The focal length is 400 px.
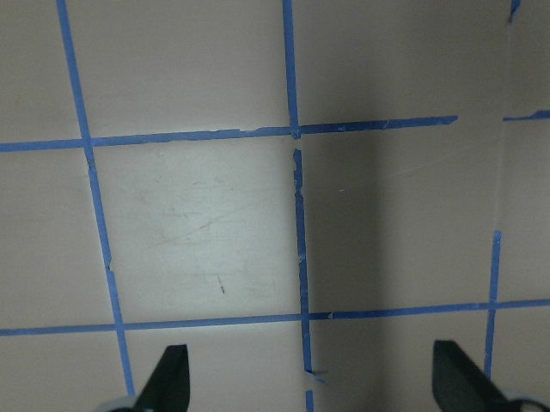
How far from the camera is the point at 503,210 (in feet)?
1.578

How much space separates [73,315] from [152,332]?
0.103 meters

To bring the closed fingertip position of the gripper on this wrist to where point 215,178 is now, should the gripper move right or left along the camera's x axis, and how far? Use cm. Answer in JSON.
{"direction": "left", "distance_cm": 8.6}

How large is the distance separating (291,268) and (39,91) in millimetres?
354

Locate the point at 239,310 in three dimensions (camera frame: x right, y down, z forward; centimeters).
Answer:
(-4.9, 13.2, 51.1)

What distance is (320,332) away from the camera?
52.0 cm

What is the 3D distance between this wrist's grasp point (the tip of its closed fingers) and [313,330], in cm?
37.4

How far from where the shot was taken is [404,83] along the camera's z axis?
44.4 cm

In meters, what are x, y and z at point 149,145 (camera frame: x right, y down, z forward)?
(-0.148, -0.072, 0.460)

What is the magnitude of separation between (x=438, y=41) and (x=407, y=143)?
114mm

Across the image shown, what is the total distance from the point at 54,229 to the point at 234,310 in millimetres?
241

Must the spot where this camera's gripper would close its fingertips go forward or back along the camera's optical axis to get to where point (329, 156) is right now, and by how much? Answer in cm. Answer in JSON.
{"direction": "forward", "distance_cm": 30.4}

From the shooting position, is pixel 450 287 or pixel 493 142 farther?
pixel 450 287

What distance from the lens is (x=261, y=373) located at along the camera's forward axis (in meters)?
0.534

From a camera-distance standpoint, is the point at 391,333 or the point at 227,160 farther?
the point at 391,333

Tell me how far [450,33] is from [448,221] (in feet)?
0.697

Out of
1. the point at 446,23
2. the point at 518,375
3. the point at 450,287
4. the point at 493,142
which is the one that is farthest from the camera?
the point at 518,375

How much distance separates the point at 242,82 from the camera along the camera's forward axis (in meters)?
0.444

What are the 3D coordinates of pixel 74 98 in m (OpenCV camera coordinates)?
(-0.228, -0.123, 0.447)

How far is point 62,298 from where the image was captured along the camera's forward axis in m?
0.506

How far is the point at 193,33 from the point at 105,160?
0.176 m

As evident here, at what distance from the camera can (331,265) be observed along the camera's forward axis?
49.7 cm

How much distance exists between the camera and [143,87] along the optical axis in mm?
444

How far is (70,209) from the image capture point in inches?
18.82

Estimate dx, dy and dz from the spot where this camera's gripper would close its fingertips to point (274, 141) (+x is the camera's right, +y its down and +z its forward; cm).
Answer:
(-1.6, -13.4, 29.9)

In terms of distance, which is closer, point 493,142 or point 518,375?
point 493,142

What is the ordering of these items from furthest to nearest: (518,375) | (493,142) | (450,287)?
(518,375) > (450,287) > (493,142)
